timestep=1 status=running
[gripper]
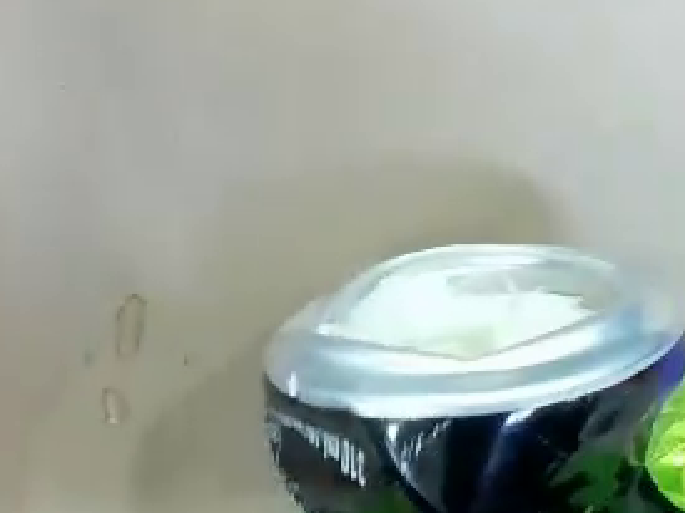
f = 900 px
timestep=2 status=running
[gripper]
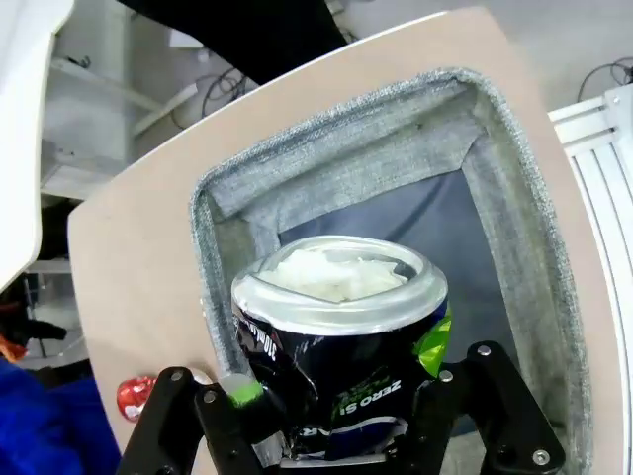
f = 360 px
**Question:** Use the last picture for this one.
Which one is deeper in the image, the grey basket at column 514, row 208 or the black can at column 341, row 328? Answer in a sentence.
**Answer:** For the black can at column 341, row 328 versus the grey basket at column 514, row 208, the deeper object is the grey basket.

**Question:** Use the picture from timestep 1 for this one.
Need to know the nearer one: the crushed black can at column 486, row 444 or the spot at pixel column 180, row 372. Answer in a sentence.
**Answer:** Of the crushed black can at column 486, row 444 and the spot at pixel column 180, row 372, nearest the camera position is the crushed black can at column 486, row 444.

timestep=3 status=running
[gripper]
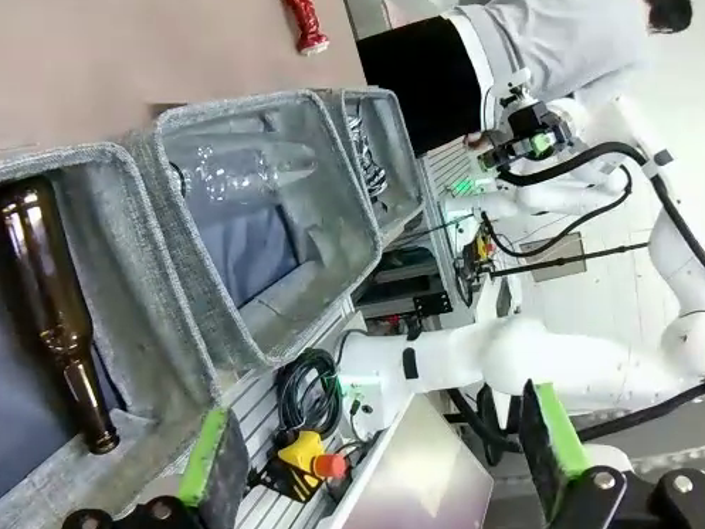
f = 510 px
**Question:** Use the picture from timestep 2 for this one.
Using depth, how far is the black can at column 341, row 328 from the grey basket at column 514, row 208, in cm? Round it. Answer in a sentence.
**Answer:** The straight-line distance between the black can at column 341, row 328 and the grey basket at column 514, row 208 is 20 cm.

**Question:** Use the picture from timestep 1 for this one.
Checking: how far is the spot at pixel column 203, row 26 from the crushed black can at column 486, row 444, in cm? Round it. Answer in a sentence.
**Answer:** The real-world distance between the spot at pixel column 203, row 26 and the crushed black can at column 486, row 444 is approximately 8 cm.

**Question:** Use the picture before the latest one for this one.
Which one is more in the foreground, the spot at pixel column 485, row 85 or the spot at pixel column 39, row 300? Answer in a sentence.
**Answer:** Looking at the spot at pixel column 485, row 85 and the spot at pixel column 39, row 300, the camera sits closer to the spot at pixel column 485, row 85.

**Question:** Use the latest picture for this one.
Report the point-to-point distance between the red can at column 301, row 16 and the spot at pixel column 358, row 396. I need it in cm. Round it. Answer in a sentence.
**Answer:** The vector from the red can at column 301, row 16 to the spot at pixel column 358, row 396 has a length of 67 cm.

